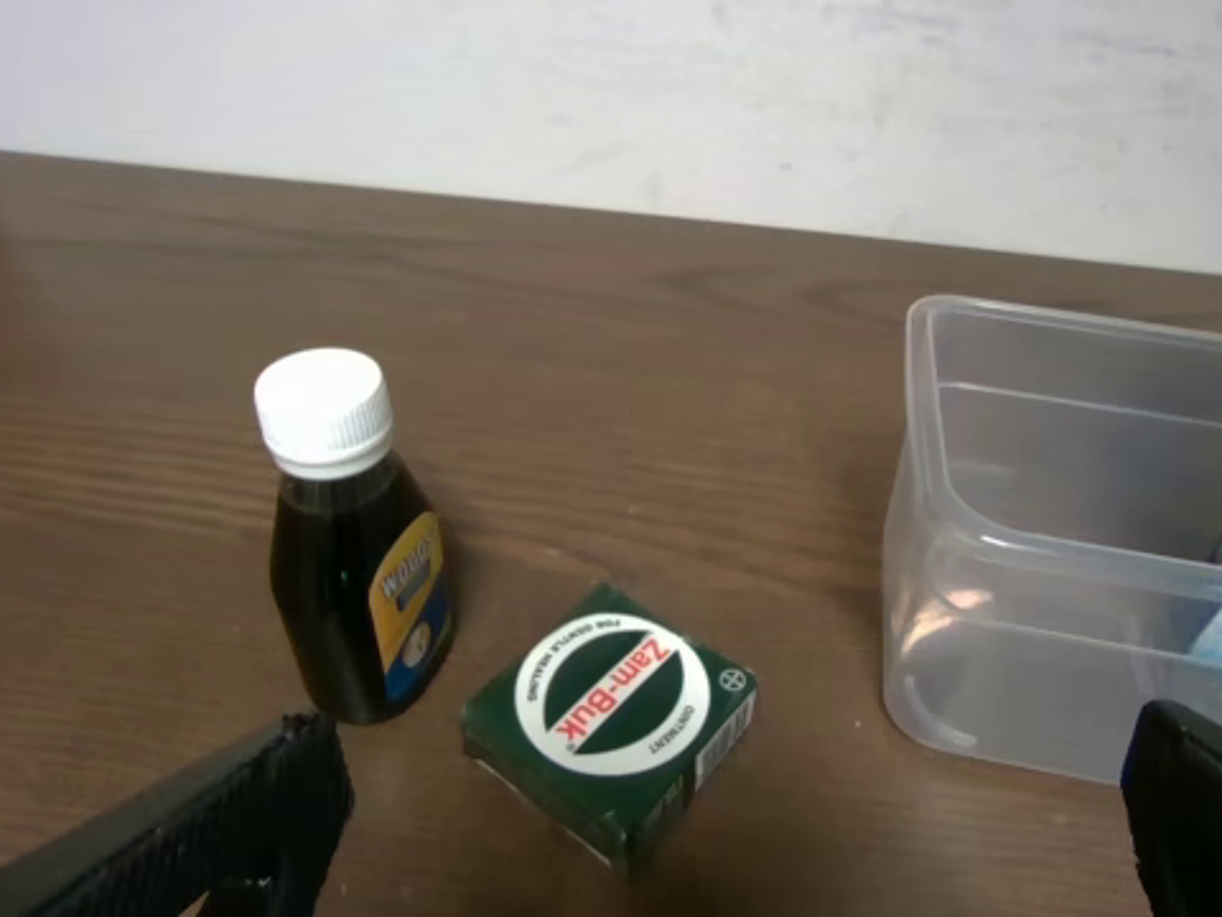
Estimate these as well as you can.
Of the bottle and the white cap near [322, 390], the narrower object in reality is the white cap.
In this photo, the way the green Zam-Buk box near [604, 724] must go, left or right, to reach the bottle is left.
Relative to the container near [1103, 429], the bottle is on the left in the image.
the on-screen vertical direction for getting the bottle to the green Zam-Buk box near [604, 724] is down
Moving the green Zam-Buk box near [604, 724] over to the white cap near [322, 390] requires a horizontal shift in the frame to the left.
The green Zam-Buk box near [604, 724] is the target; the vertical direction the white cap near [322, 390] needs to travel in the image is down.
Pushing the container near [1103, 429] to the white cap near [322, 390] moves it, in depth from the camera, closer
